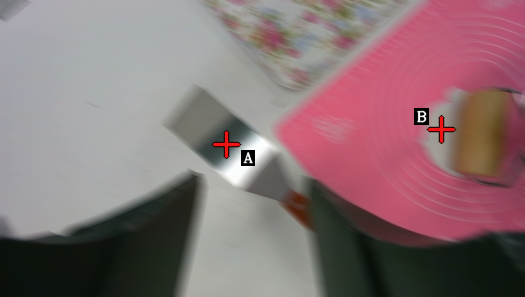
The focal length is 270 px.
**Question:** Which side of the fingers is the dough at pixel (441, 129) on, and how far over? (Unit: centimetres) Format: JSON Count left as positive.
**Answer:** {"left_cm": -23.0}

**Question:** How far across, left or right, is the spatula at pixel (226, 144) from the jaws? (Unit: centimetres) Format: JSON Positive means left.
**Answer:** {"left_cm": 4.2}

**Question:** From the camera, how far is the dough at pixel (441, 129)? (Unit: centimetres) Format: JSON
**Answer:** {"answer_cm": 33.4}

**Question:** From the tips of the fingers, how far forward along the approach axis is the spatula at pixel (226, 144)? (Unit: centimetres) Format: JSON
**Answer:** {"answer_cm": 15.0}

